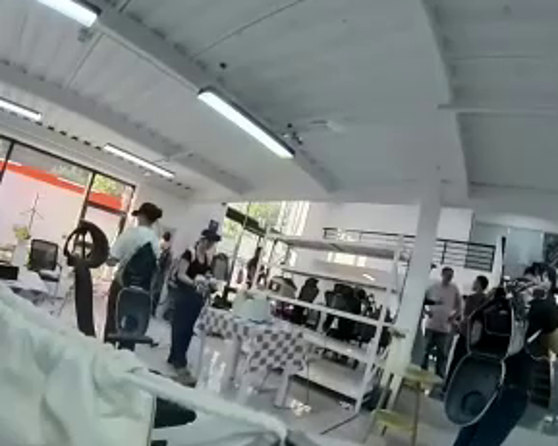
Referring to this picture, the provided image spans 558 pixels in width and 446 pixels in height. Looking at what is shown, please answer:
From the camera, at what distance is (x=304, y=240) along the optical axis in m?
3.972

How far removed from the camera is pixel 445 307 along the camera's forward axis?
3725mm

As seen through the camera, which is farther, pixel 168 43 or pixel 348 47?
pixel 168 43

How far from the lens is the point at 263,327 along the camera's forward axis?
2.361 meters

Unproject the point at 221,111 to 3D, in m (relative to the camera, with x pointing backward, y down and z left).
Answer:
(-2.586, -1.003, 0.509)

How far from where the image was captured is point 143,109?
3550mm

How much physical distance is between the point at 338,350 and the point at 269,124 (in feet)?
8.916

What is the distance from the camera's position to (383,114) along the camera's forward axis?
8.701 feet

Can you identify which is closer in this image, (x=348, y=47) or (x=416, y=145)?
(x=348, y=47)

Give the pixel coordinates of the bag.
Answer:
[43,371]

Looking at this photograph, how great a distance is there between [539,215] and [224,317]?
3548 mm

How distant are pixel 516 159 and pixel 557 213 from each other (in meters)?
0.884

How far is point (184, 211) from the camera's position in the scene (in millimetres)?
5482

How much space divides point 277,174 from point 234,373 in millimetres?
3042

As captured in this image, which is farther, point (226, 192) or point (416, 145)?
point (226, 192)

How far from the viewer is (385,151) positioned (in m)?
3.238

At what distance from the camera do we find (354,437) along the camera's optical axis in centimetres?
204.7

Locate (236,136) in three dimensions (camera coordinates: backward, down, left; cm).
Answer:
(-380.9, -113.2, 54.5)
